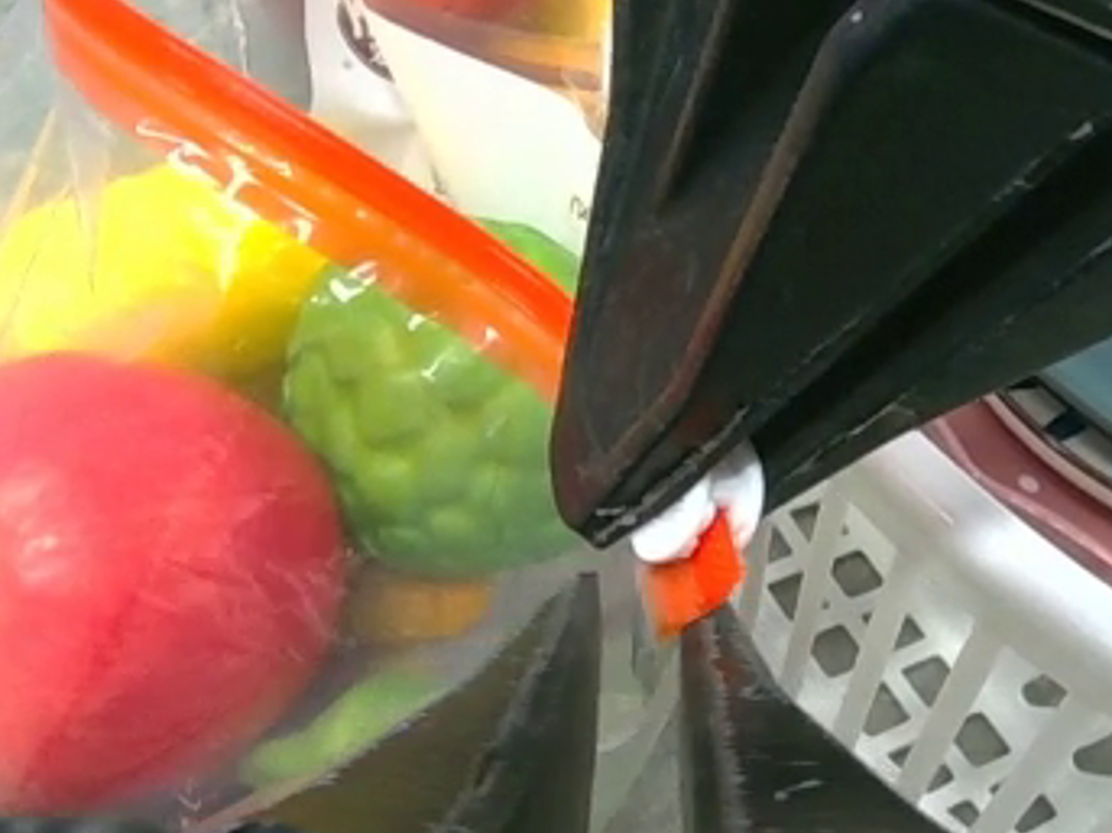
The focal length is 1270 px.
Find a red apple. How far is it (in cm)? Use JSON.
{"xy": [98, 542], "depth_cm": 18.4}
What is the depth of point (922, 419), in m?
0.13
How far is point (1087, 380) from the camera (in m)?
0.35
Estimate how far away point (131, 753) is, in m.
0.19
